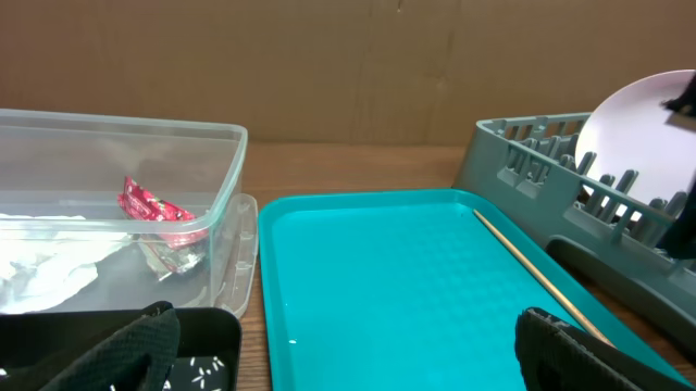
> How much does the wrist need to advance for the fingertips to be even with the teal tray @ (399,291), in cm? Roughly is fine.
Roughly 19 centimetres.
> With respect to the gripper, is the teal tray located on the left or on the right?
The teal tray? right.
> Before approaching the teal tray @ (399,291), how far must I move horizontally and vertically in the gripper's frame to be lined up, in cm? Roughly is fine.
Move the gripper 5 centimetres right and 15 centimetres down.
